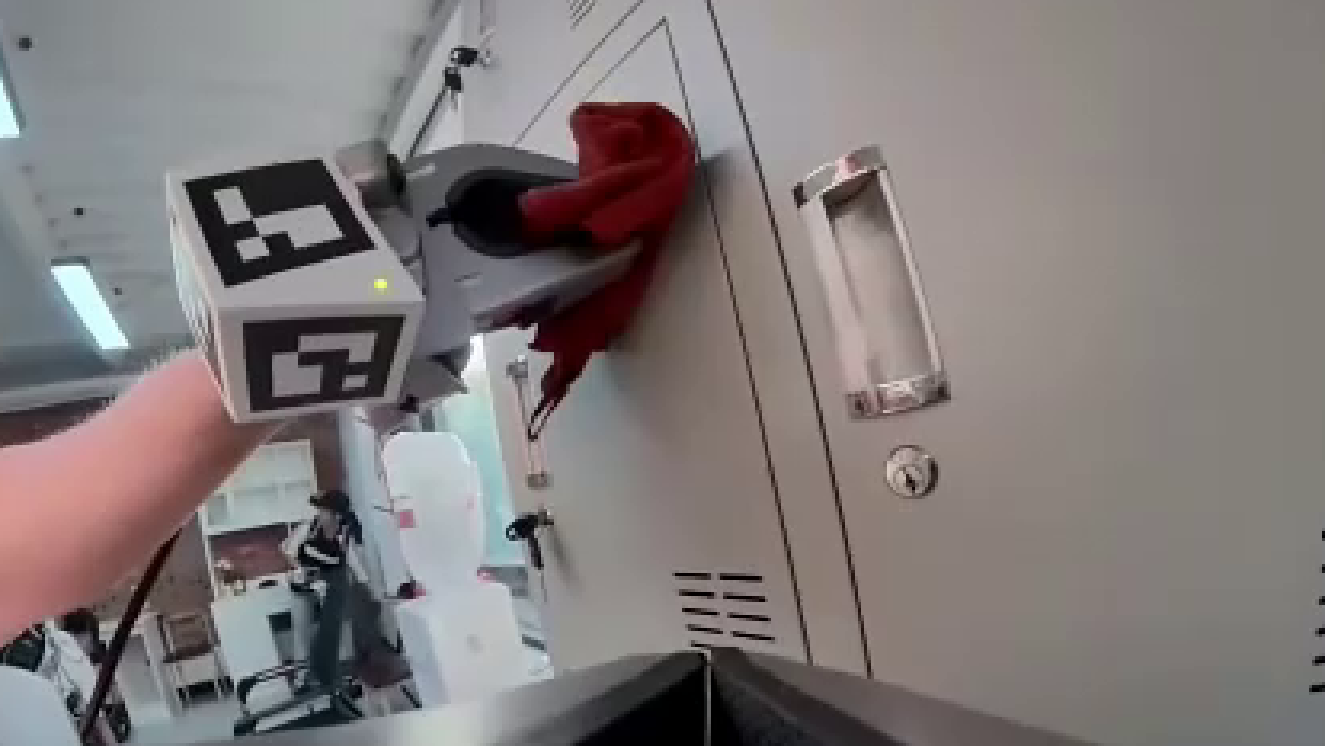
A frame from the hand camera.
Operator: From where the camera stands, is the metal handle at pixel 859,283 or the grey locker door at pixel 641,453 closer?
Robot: the metal handle
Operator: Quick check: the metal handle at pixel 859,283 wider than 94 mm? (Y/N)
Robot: N
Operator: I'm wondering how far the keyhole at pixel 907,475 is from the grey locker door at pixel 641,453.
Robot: about 158 mm
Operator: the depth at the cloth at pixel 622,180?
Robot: about 198 mm
